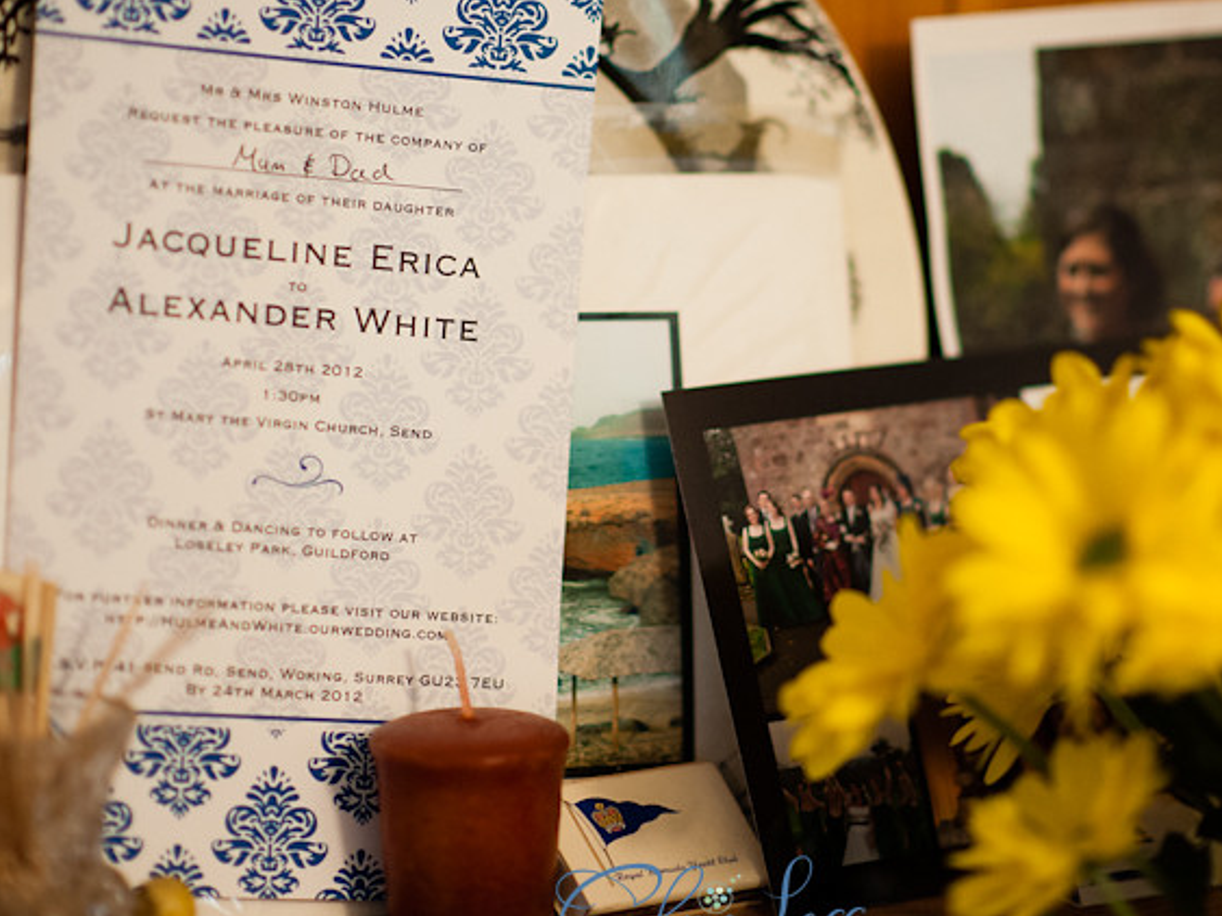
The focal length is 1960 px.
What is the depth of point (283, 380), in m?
0.428
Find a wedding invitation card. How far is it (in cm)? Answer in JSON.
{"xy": [294, 372], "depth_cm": 42.9}
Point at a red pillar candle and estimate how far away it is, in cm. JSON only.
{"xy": [469, 825], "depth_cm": 39.2}
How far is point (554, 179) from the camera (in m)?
0.444
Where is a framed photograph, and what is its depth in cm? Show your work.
Location: (784, 578)
Opposite edges: (828, 374), (836, 899)
Size in pixels = √((836 − 828)² + (899 − 374)²) = 525 px
Actual size ≈ 12.1 cm
Depth = focal length × actual size / size in pixels = 1960 × 12.1 / 525 = 45.2 cm
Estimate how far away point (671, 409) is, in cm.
45.4
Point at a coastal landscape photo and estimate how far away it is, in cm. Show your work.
Location: (621, 556)
Opposite edges: (621, 313), (621, 769)
Size in pixels = 769 − 313 = 456 px
Actual size ≈ 10.8 cm
Depth = focal length × actual size / size in pixels = 1960 × 10.8 / 456 = 46.4 cm
